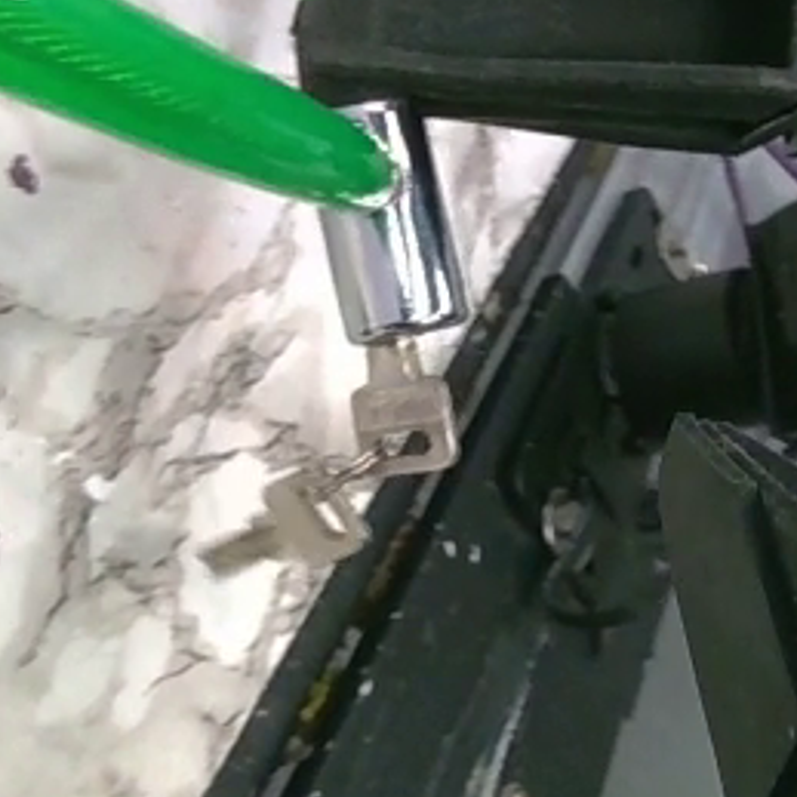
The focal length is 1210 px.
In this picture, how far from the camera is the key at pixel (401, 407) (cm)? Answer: Estimated at 20.4cm.
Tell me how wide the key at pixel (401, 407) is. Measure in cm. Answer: 1.7cm, roughly.
